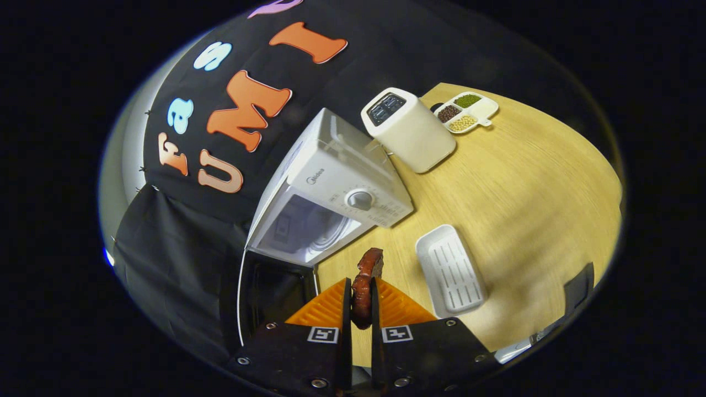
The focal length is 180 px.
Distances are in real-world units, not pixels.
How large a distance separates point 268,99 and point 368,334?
85.0 cm

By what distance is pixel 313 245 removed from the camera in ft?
1.746

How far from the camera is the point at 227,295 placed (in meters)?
0.701

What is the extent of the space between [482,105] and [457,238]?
1.202ft

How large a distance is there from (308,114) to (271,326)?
0.702 m

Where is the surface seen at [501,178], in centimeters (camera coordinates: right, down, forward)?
(24.7, -5.4, 23.8)

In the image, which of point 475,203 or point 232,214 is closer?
point 475,203

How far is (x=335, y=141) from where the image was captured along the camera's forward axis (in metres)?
0.267

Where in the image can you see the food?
(366, 278)

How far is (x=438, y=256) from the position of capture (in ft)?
0.907

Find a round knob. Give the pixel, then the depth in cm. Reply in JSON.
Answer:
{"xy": [359, 200], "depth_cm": 27.4}

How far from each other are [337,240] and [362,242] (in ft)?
0.205

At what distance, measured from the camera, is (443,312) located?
20.9 centimetres

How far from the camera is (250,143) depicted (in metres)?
0.625

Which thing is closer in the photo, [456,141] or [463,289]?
[463,289]

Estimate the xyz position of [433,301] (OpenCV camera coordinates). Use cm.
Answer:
(11.8, 17.1, 22.7)

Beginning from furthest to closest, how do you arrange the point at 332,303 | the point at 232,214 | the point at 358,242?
the point at 232,214 → the point at 358,242 → the point at 332,303

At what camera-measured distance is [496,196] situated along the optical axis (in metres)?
0.237

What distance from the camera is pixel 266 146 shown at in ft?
2.157
